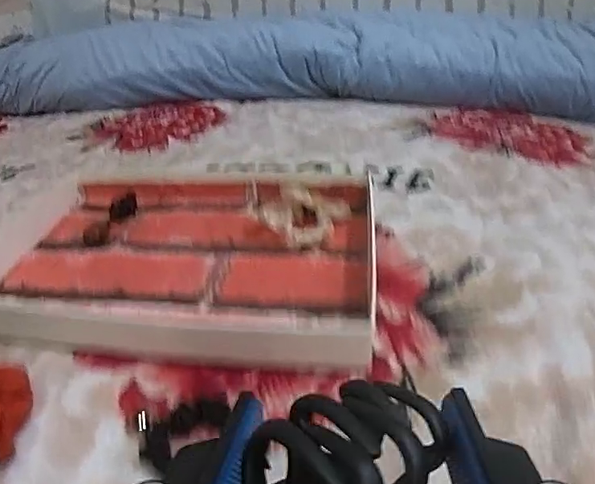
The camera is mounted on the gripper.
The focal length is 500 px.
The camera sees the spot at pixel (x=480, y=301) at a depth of 34.8 cm.
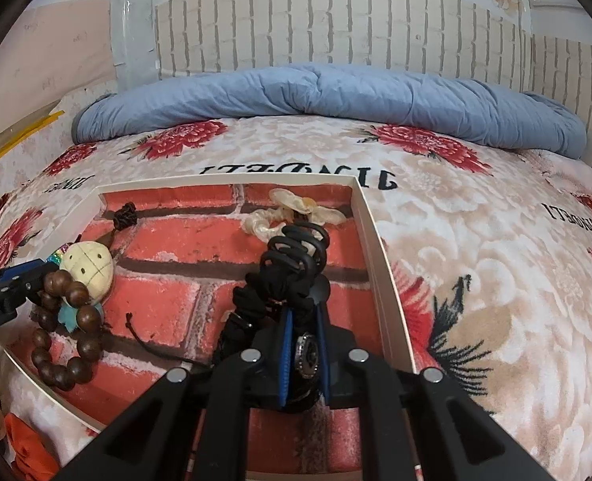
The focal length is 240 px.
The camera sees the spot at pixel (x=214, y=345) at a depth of 13.5 cm.
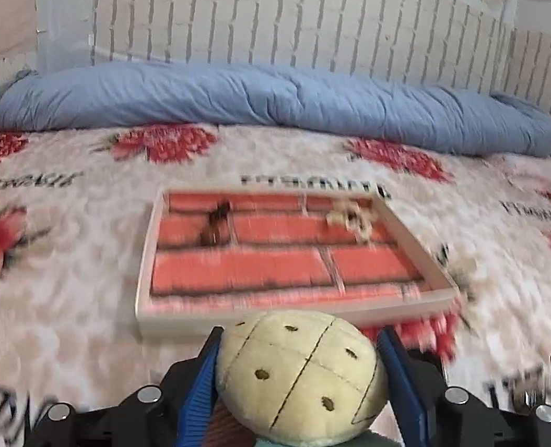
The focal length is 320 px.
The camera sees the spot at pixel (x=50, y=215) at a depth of 40.8 cm.
